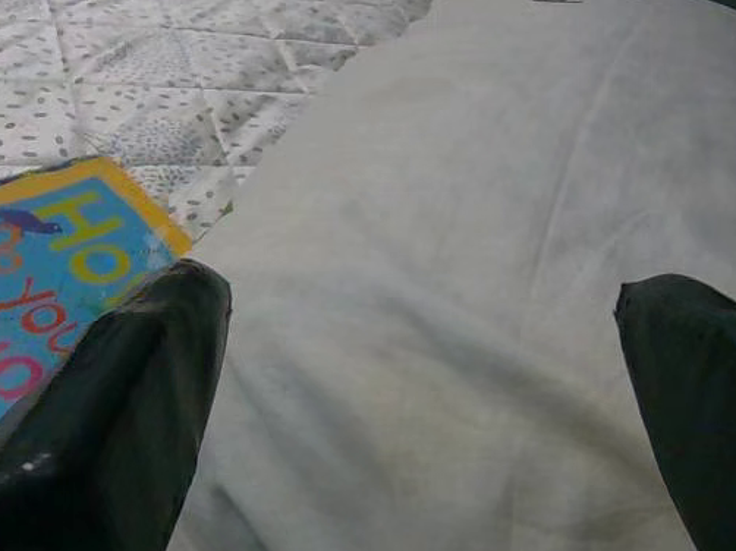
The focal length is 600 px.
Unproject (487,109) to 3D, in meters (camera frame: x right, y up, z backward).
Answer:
(0.054, 0.075, -0.265)

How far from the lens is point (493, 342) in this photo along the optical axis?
183 millimetres

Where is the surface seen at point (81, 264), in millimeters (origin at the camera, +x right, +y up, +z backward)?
(-166, 6, -349)

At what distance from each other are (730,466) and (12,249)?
0.370 metres

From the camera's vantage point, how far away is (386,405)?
0.185 m

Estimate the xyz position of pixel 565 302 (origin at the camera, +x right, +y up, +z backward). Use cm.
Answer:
(6.3, -0.9, -18.8)

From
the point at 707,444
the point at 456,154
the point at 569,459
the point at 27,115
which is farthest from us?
the point at 27,115

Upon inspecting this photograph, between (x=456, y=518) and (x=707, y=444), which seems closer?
(x=707, y=444)

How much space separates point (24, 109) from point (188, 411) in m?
0.435

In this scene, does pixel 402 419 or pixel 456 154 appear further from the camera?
pixel 456 154

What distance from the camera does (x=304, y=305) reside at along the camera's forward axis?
0.210m

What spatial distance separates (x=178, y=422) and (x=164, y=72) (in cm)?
49.3

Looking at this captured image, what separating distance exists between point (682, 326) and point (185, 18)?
60.3 cm

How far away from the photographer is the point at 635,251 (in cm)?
20.0

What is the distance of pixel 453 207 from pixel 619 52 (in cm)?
15.6

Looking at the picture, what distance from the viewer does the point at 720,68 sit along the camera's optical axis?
0.312 m

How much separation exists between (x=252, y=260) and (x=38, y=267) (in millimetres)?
177

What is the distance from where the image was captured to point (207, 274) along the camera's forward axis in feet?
0.315

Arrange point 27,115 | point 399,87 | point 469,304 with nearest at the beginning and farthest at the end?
point 469,304, point 399,87, point 27,115

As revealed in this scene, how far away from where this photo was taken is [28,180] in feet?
1.259

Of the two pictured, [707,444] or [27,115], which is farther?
[27,115]

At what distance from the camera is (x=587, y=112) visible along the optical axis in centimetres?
25.6

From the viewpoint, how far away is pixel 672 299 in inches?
3.45
